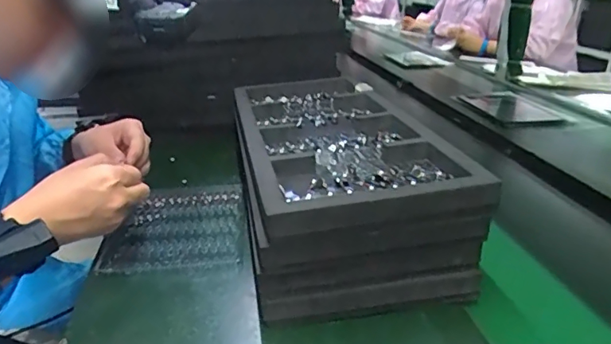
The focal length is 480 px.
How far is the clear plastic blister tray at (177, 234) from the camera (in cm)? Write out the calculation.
Edges: (103, 240), (244, 227)
Actual span ≈ 19.2 cm
Apparent span = √((244 - 103)² + (240 - 227)²) = 142 px
Depth = focal length × actual span / apparent span = 480 × 19.2 / 142 = 64.9 cm
